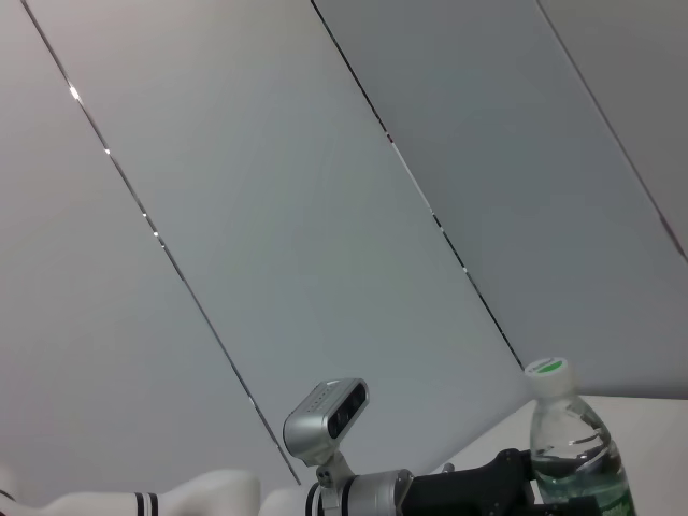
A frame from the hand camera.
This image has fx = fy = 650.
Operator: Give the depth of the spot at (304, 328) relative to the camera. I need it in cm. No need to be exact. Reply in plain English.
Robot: 97 cm, roughly.
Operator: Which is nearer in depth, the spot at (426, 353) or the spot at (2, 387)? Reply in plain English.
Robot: The closer one is the spot at (2, 387).
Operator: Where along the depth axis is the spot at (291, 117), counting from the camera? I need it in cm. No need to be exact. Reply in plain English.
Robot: It's roughly 102 cm from the lens.
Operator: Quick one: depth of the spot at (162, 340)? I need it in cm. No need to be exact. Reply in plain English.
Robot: The depth is 91 cm.
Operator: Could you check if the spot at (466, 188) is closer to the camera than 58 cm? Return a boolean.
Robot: false
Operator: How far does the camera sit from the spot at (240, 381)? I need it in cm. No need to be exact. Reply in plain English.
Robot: 93 cm.
